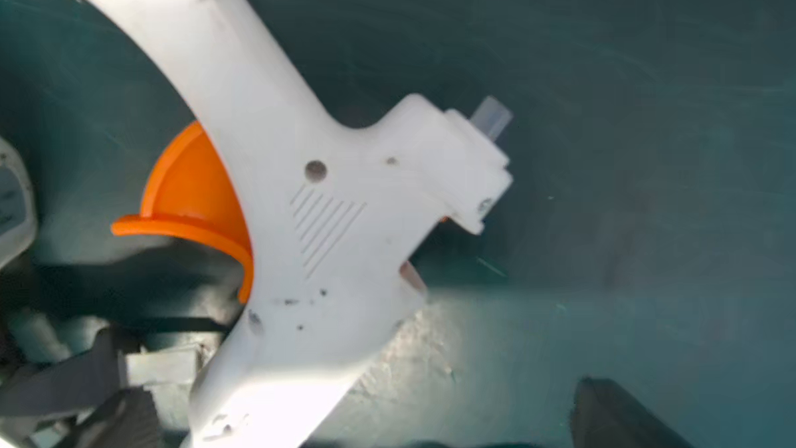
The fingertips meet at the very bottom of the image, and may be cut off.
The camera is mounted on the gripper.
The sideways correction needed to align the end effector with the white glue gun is 0.8 cm to the left.
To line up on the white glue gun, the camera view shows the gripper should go up.
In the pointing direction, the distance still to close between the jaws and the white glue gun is 1.6 cm.
